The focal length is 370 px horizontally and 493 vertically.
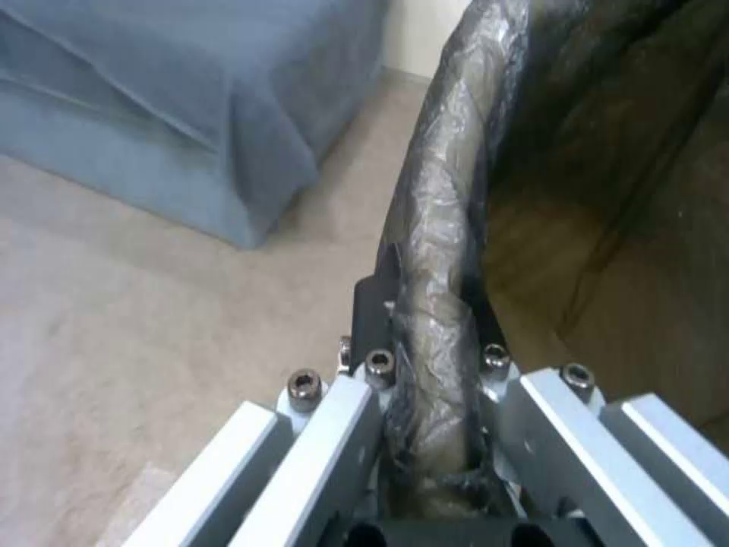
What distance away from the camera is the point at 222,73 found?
527 millimetres

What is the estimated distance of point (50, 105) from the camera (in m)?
0.71

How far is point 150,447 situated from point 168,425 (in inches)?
1.14

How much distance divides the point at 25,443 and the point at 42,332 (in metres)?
0.16

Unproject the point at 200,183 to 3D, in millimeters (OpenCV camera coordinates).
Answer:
(-296, -130, 669)

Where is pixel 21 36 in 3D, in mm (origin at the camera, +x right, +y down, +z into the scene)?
(-572, -305, 616)

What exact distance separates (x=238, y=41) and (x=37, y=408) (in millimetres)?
490

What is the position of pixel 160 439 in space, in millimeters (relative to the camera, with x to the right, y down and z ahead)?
(-280, 165, 508)

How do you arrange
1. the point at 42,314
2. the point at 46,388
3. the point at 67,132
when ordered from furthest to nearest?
the point at 67,132 → the point at 42,314 → the point at 46,388

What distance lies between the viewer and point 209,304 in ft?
2.13

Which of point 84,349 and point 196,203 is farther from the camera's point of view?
point 196,203

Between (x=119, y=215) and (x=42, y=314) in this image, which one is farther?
(x=119, y=215)

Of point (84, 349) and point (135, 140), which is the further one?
point (135, 140)

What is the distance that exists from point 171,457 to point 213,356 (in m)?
0.13

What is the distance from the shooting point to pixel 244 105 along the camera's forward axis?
53.9cm

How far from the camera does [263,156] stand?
583mm

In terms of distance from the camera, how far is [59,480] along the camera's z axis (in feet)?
1.54

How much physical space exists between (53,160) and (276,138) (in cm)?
59.1

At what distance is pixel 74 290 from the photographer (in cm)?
65.1

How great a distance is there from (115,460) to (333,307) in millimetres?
353

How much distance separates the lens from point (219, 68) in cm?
52.6

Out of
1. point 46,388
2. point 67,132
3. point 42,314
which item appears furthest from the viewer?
point 67,132

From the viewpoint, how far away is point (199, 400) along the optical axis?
0.54m
